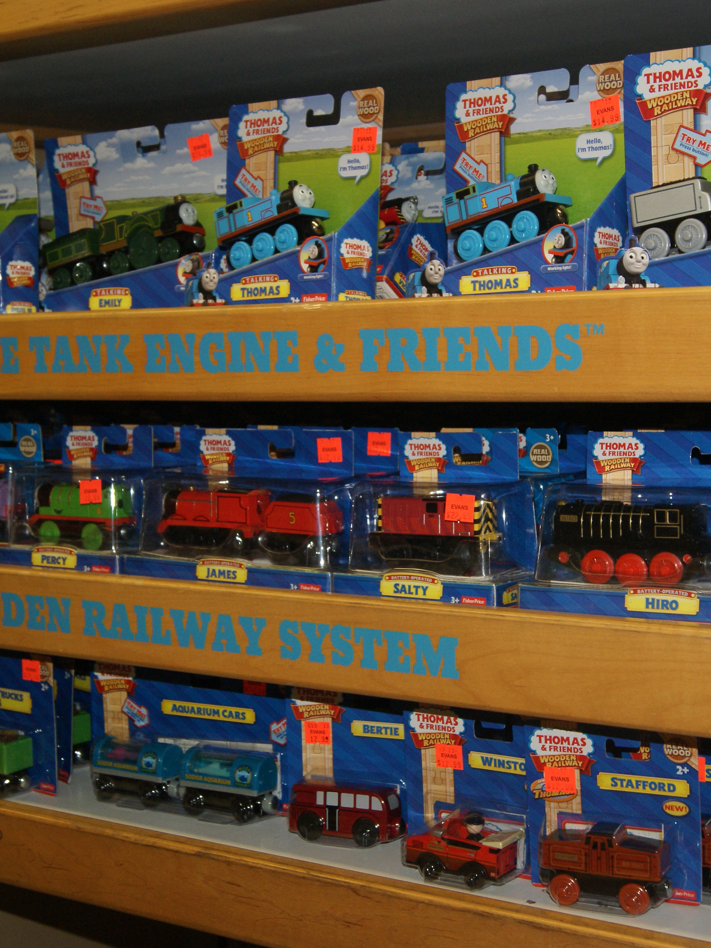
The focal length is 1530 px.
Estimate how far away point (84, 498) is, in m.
1.11
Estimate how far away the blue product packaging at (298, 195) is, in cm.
101.4
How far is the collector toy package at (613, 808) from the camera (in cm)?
86.3
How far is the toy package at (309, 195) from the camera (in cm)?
101.4
